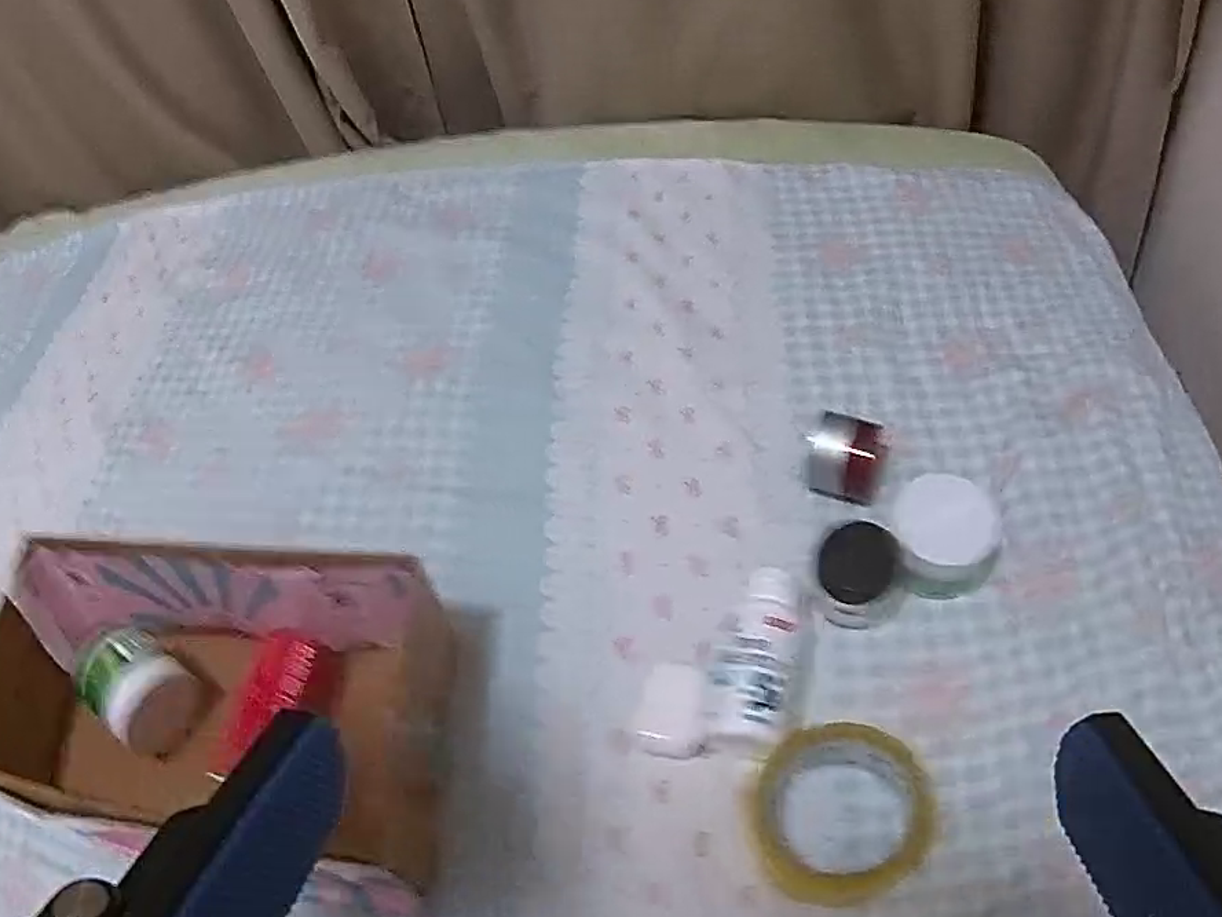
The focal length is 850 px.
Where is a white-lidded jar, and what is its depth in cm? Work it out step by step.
Location: (946, 533)
Edge pixels: (925, 474), (970, 588)
Span in pixels = sqrt((970 - 925)^2 + (588 - 474)^2) = 123 px
Actual span: about 7.7 cm
Depth = focal length * actual span / span in pixels = 850 * 7.7 / 123 = 53.2 cm
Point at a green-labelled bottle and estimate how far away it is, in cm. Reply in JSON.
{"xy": [131, 682], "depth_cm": 42.6}
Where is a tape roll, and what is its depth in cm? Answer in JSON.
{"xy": [842, 813], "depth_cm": 44.1}
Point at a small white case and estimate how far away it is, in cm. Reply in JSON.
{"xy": [668, 709], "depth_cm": 48.0}
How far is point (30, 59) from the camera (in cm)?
75.3
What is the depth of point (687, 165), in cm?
81.0
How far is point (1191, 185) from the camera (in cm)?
79.4
